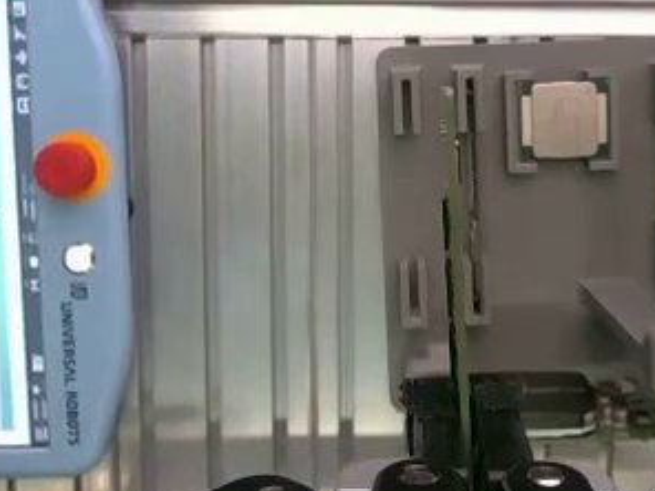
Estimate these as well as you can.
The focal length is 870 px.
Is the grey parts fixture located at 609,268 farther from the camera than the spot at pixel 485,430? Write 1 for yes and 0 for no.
1

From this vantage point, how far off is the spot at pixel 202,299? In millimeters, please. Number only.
531

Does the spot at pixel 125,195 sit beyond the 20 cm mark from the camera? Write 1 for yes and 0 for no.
1

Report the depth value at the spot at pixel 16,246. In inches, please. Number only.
19.5

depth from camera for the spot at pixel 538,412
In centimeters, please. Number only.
44.9

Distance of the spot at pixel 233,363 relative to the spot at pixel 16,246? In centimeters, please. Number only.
13.9

